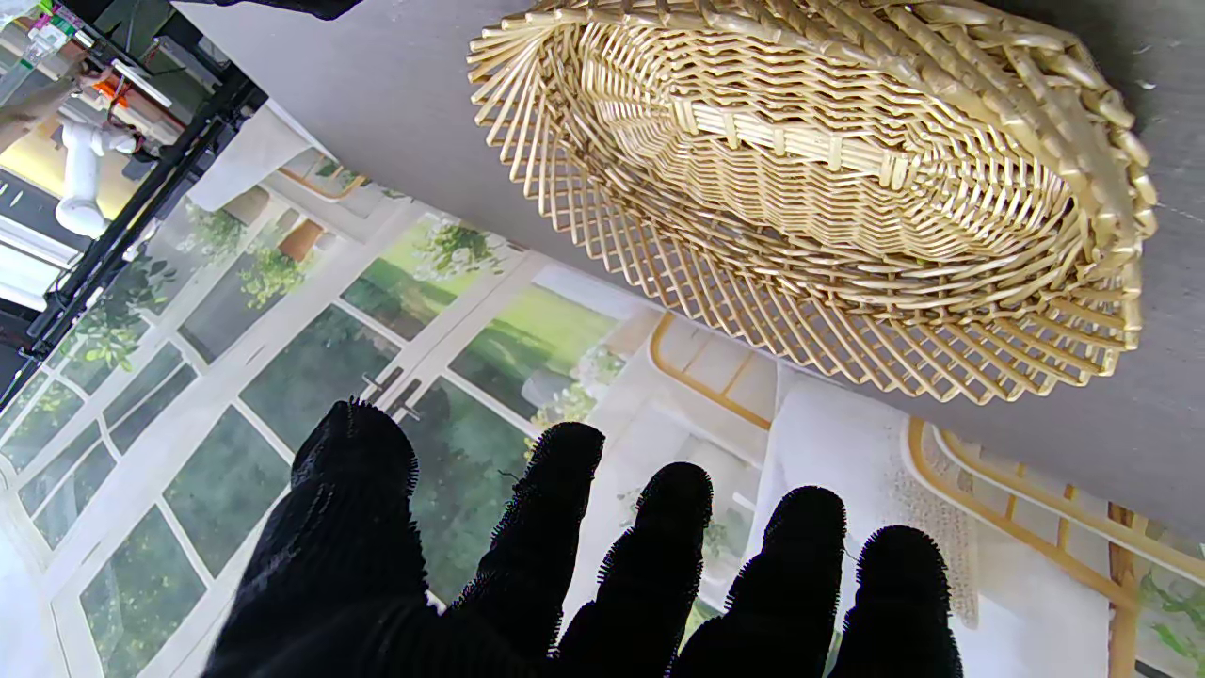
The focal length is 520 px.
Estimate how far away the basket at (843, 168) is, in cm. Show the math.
Physical size ≈ 28.9 cm
Edge pixels: (538, 201), (1155, 201)
Apparent size = 1155 − 538 = 617 px
Distance = focal length × physical size ÷ apparent size = 520 × 28.9 ÷ 617 = 24.4 cm
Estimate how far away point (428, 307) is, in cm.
74.1
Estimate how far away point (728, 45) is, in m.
0.225
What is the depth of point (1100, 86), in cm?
14.0
